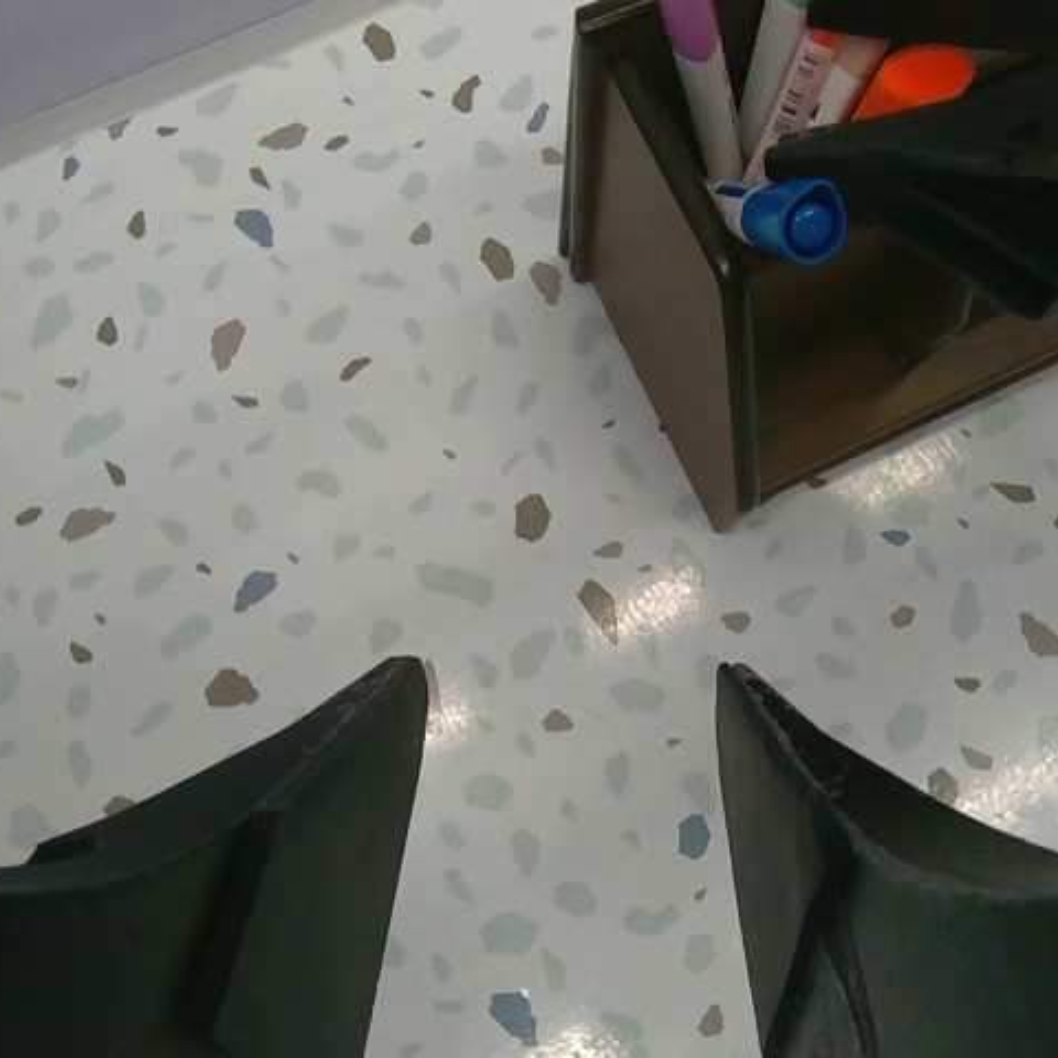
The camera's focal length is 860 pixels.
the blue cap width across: 0.6 inches
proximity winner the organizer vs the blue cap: the blue cap
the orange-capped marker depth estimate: 8.2 inches
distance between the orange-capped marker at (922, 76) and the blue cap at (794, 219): 2.5 inches
